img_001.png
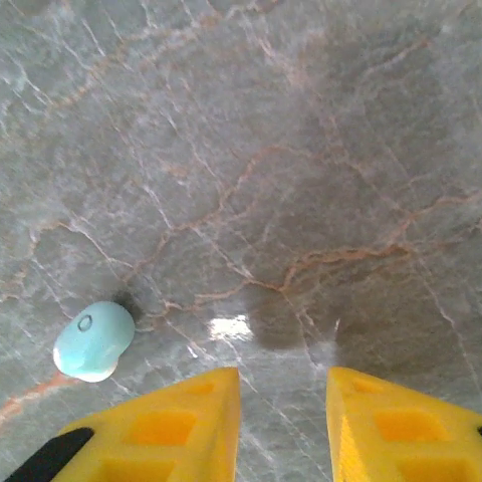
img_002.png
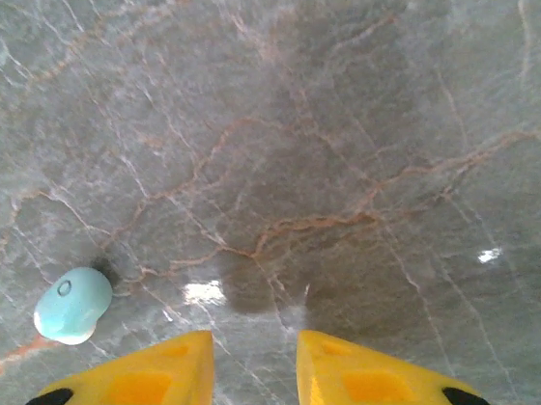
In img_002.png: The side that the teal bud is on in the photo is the left.
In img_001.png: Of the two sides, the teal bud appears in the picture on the left.
